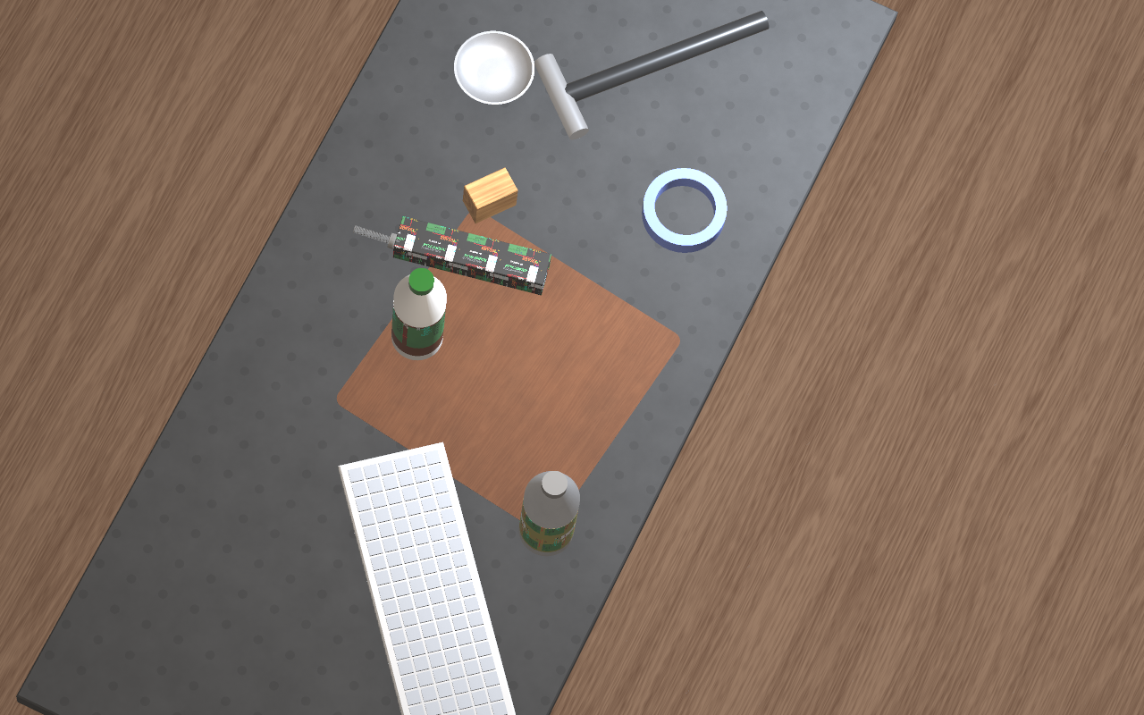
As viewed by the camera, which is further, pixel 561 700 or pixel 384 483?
pixel 561 700

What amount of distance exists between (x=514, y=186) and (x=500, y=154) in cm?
8.2

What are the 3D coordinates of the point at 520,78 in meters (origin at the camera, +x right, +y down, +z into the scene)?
(-0.064, -0.349, 5.152)

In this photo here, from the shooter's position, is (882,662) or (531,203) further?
(882,662)

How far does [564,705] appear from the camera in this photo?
571.9 centimetres

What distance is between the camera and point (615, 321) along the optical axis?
5.05 metres

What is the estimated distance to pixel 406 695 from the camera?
190.90 inches

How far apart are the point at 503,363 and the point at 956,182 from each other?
123.2 centimetres

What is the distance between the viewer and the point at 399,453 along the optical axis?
495.8 centimetres

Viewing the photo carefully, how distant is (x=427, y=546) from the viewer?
491.6cm

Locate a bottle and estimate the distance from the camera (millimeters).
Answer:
(549, 513), 4815 millimeters

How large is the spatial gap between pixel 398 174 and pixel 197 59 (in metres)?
1.01

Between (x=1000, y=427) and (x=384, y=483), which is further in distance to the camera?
(x=1000, y=427)

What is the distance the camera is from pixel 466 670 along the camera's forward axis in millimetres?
4864

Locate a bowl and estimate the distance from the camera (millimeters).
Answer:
(494, 67), 5158 millimeters

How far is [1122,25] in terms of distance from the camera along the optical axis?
614.6cm

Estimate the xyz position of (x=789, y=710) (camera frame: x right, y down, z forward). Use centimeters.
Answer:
(30.3, 49.2, 573.7)

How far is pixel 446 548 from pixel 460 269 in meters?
0.36

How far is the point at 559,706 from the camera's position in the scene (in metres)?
5.72
